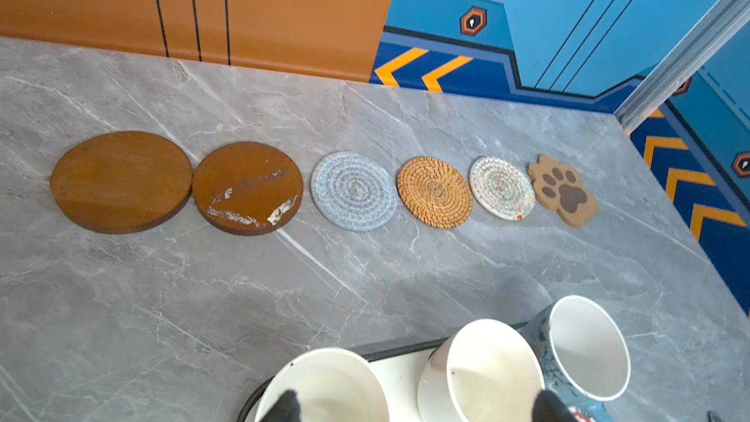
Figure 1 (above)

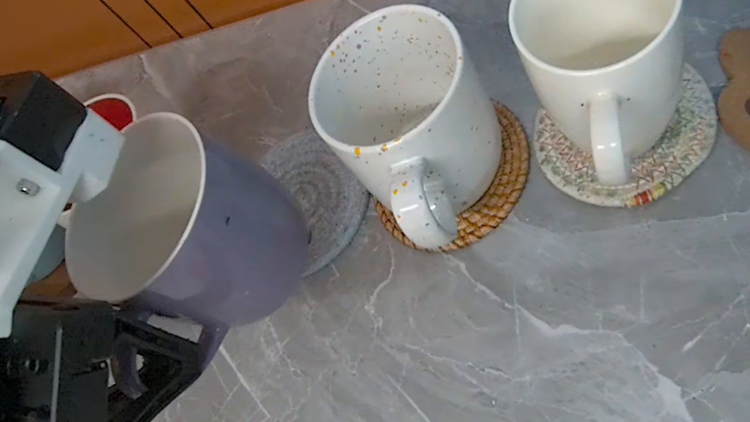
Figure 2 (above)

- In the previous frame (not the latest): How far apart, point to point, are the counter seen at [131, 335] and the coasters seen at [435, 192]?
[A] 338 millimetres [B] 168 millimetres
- A
